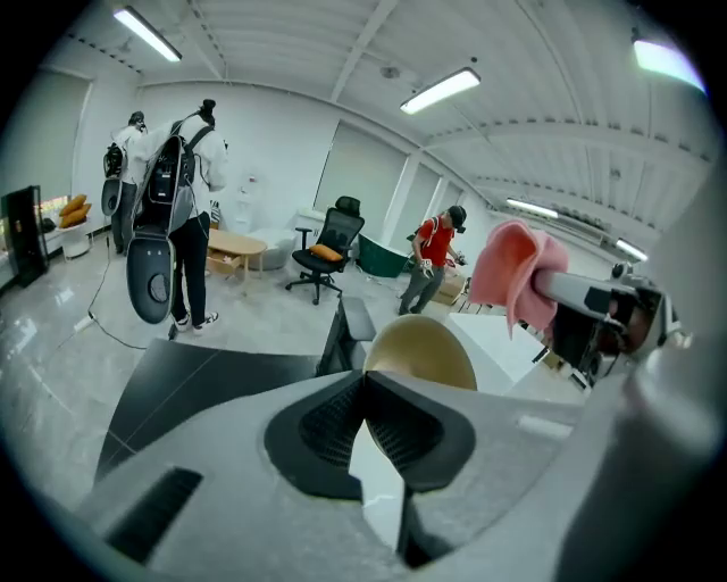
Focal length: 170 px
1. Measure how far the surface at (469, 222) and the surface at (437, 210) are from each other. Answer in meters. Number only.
1.14
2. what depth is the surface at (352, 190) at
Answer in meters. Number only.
3.02
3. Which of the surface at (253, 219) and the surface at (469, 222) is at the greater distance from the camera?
surface at (469, 222)
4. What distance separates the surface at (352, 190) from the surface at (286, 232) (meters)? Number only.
1.52
